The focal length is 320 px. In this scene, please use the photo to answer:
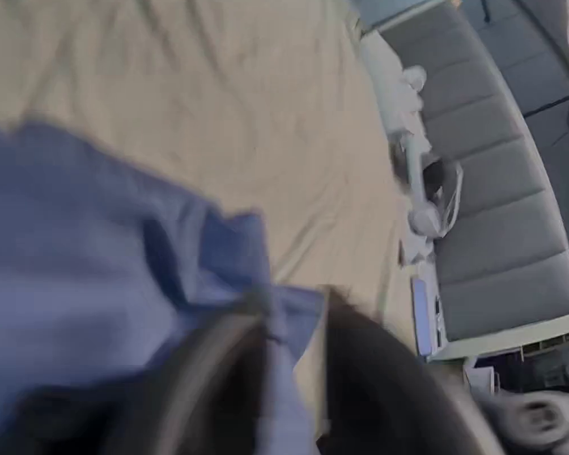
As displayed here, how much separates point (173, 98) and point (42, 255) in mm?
149

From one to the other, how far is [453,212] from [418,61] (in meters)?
0.565

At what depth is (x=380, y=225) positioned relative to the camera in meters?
0.513

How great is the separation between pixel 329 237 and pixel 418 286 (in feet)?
1.117

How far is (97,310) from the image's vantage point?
135mm

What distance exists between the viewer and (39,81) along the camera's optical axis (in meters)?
0.133

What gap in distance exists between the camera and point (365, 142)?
0.566m

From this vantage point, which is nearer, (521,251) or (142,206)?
(142,206)

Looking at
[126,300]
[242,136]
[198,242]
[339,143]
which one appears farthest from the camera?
[339,143]

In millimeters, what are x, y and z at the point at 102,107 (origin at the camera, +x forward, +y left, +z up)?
(168, 113, 67)

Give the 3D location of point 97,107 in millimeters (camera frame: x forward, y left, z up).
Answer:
(165, 115, 66)

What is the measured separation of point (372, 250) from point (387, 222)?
11.2 cm

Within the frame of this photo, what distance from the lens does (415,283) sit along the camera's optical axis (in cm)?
59.6

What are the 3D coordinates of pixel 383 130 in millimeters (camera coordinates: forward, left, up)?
(699, -232, 220)

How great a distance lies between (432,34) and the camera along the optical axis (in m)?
0.875

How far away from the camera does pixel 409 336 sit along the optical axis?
1.703 ft

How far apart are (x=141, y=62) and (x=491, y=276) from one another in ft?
2.624

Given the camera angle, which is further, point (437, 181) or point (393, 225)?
point (437, 181)

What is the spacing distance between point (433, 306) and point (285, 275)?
53.0cm

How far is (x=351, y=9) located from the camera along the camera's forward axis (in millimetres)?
868

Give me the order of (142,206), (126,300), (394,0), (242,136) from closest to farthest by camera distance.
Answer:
1. (126,300)
2. (142,206)
3. (242,136)
4. (394,0)

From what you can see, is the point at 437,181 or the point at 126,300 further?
the point at 437,181

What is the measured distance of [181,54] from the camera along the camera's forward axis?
0.231 meters
